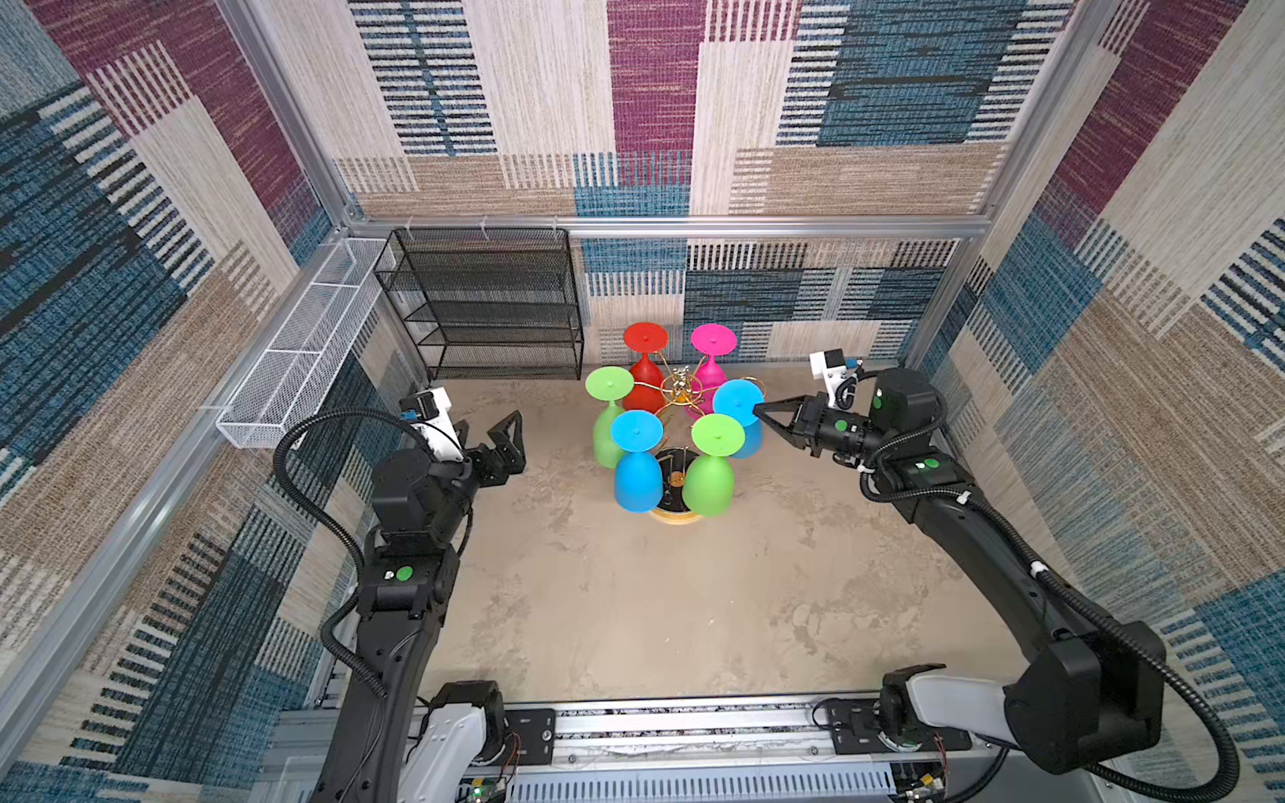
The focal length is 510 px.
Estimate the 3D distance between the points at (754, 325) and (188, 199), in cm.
98.9
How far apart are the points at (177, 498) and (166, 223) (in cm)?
32.5
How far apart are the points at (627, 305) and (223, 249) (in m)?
0.692
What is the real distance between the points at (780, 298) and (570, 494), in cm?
62.3
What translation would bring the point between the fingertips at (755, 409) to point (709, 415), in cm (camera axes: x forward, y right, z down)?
-0.1, -6.8, 0.8
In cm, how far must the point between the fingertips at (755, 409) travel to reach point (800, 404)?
6.9
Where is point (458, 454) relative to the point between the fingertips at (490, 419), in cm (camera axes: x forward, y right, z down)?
-9.2, -1.1, 4.3
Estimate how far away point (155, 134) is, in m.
0.590
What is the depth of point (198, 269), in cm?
64.5
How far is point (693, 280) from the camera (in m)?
1.088
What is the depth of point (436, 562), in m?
0.518
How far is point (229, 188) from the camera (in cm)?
69.5
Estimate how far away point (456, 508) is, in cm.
58.4
